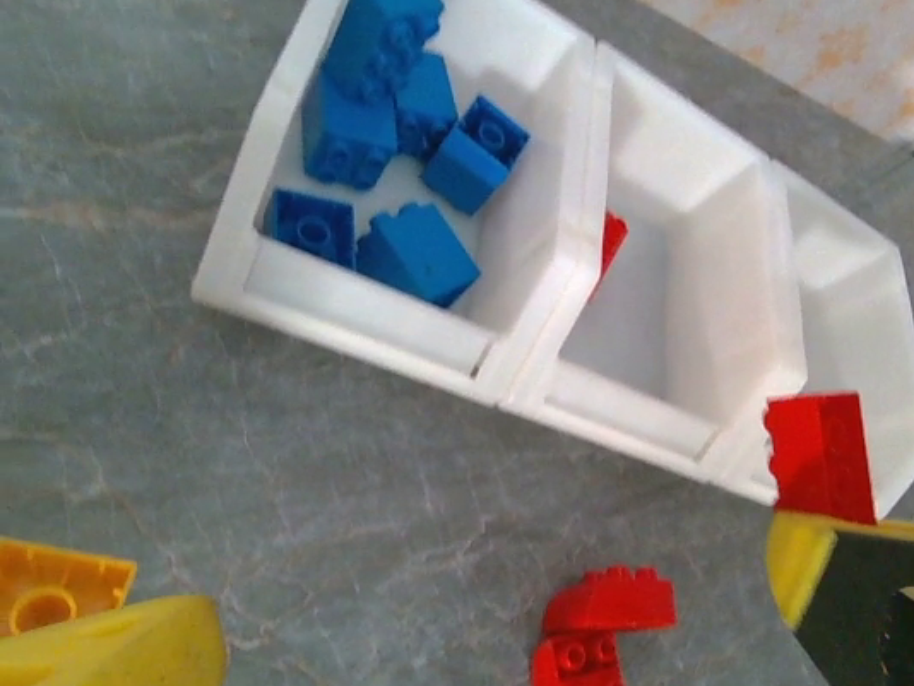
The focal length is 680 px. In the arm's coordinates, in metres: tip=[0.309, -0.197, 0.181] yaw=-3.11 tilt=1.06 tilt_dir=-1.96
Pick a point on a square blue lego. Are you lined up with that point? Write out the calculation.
Square blue lego: at (408, 252)
Going straight down, the gripper lands at: (255, 680)
Error right in the image ~ 0.022 m
Error up in the image ~ 0.158 m
Image right, in the arm's axes = (cos(yaw), sin(yaw)) = (cos(-3.11), sin(-3.11)) = (-1.000, -0.032)
Image up, in the arm's axes = (-sin(yaw), cos(yaw)) = (0.032, -1.000)
Move = error right * image right + error up * image up = 0.022 * (-1.000, -0.032) + 0.158 * (0.032, -1.000) = (-0.017, -0.159) m
Goal = tip + move = (0.309, -0.197) + (-0.017, -0.159) = (0.292, -0.356) m
Length of the move = sqrt((-0.017)**2 + (-0.159)**2) = 0.160 m
Lined up (within 0.02 m)? 0.160 >= 0.02, so no
